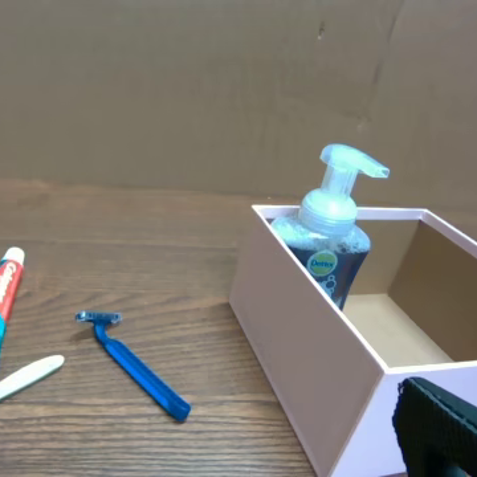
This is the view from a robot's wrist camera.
### If the hand sits mid-frame, which side of it, left or right, has less room to spare because of the blue razor @ (102, 318)?
A) right B) left
B

### From the camera's view, the space between the blue razor @ (102, 318) and the small blue spray bottle @ (321, 233) lies on which side of the small blue spray bottle @ (321, 233), right or left?
A) right B) left
B

### Cutting the photo along a vertical line between the toothbrush @ (41, 369) and the small blue spray bottle @ (321, 233), which half, left or right, would the small blue spray bottle @ (321, 233) end up in?
A) left B) right
B

